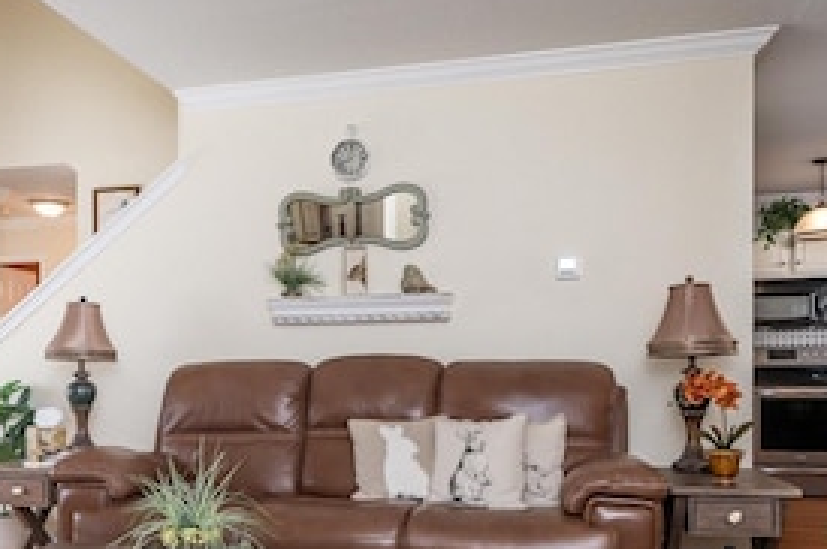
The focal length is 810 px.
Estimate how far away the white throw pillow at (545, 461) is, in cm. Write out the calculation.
Edges: (548, 417), (542, 507)
Physical size: about 35.1 cm
Size in the image = sqrt((548 - 542)^2 + (507 - 417)^2) = 90 px
Distance from the camera = focal length * physical size / size in the image = 810 * 35.1 / 90 = 315.9 cm
